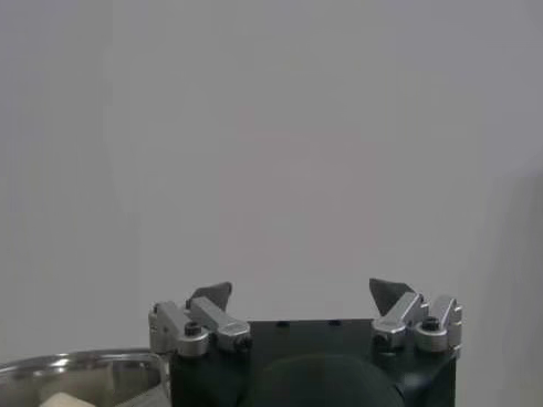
If I'm looking through this camera, how far away is the point at (259, 164)? In millimetres, please. No need to be exact. Return JSON. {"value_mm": 673}
Give me the depth of the point at (258, 232). In millimetres, please. No need to be exact. Return JSON. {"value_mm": 663}
Which has the lower depth value, the point at (444, 123) or the point at (118, 361)? Return JSON. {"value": "point at (118, 361)"}
What's the distance from my viewpoint to the point at (117, 294)? In millimetres, please. No need to be exact. Return JSON. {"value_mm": 672}
dist the point at (117, 294) to the point at (444, 123)? In millimetres, please. No need to be exact. Return JSON. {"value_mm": 674}
Work out how far the point at (379, 54) is from the camera's viewpoint. In millimetres, please. No need to be exact. Return JSON. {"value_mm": 680}
How far is the point at (159, 282) from me, looking through this camera? In millimetres, please. No need to be exact. Return JSON. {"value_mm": 673}
What's the as-the-crow-flies distance from the point at (118, 361) to the point at (159, 282)? In millimetres, please. No need to be exact. Return JSON. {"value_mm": 296}
